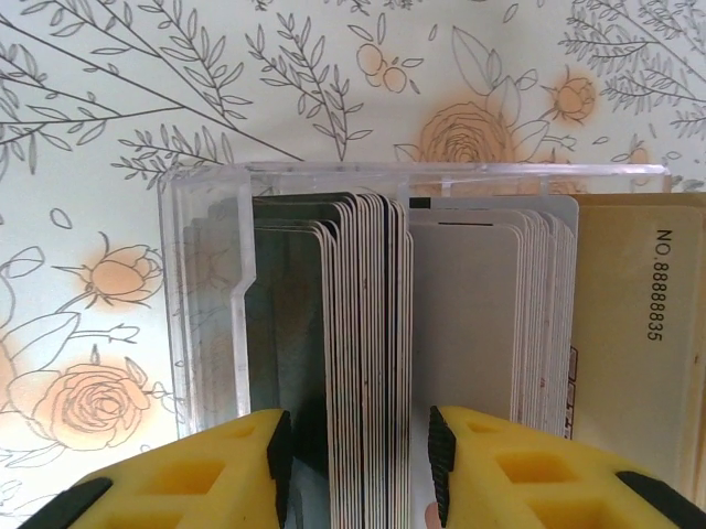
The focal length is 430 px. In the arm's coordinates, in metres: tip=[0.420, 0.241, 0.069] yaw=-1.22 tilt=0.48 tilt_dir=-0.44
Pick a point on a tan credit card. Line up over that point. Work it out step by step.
Tan credit card: at (638, 269)
Going straight down, the gripper lands at: (361, 428)
Offset right in the picture ≈ 0.066 m
Offset up in the picture ≈ 0.032 m
Picture right, in the arm's axes = (cos(yaw), sin(yaw)) = (cos(-1.22), sin(-1.22)) = (0.344, -0.939)
Picture up, in the arm's axes = (-sin(yaw), cos(yaw)) = (0.939, 0.344)
Move = offset right · picture right + offset up · picture up = 0.066 · (0.344, -0.939) + 0.032 · (0.939, 0.344) = (0.053, -0.051) m
Goal = tip + move = (0.420, 0.241) + (0.053, -0.051) = (0.473, 0.190) m
Distance to move = √(0.053² + (-0.051)²) = 0.074 m
Lined up before the move (within 0.02 m)? 0.074 ≥ 0.02, so no
